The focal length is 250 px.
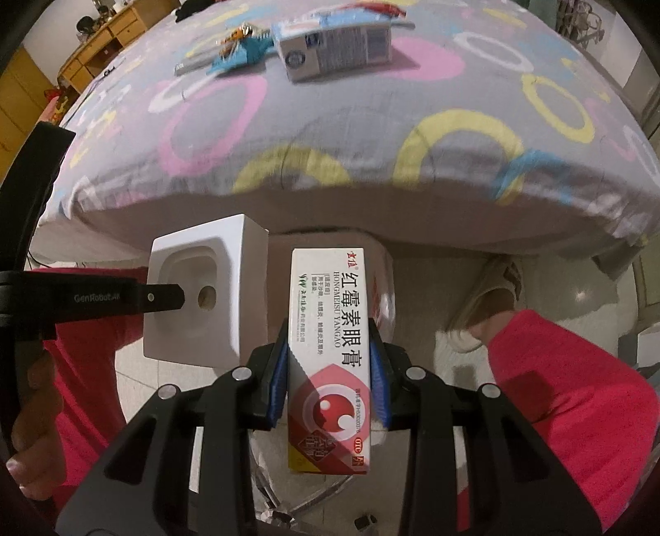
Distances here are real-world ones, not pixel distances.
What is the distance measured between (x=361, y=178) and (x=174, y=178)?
0.484ft

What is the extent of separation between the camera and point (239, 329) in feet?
0.42

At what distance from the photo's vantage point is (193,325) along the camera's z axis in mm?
156

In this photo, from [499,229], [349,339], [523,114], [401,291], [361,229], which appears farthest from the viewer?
[401,291]

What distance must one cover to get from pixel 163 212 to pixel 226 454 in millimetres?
236

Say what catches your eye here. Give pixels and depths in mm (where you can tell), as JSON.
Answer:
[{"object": "patterned bedspread", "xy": [330, 136], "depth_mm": 147}, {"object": "white-and-red ointment box", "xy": [330, 342], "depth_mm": 97}, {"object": "blue wrapper", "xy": [248, 48]}, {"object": "grey-and-white carton", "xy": [334, 52], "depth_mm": 133}]

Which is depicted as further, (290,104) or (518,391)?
(518,391)

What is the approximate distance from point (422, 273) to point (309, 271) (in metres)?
0.48

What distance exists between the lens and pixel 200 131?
16.0cm

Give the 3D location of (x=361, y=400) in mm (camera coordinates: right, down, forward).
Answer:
(12, 51, 86)

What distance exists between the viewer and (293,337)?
0.322 feet

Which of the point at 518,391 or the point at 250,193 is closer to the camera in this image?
the point at 250,193

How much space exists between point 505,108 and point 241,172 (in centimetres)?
20.5

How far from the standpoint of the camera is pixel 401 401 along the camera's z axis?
0.223ft

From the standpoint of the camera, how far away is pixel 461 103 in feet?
0.44

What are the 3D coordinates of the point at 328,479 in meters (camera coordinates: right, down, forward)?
(-0.004, 0.489, 0.426)

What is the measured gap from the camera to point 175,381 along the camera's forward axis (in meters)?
0.54

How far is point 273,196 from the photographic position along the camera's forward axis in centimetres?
18.1
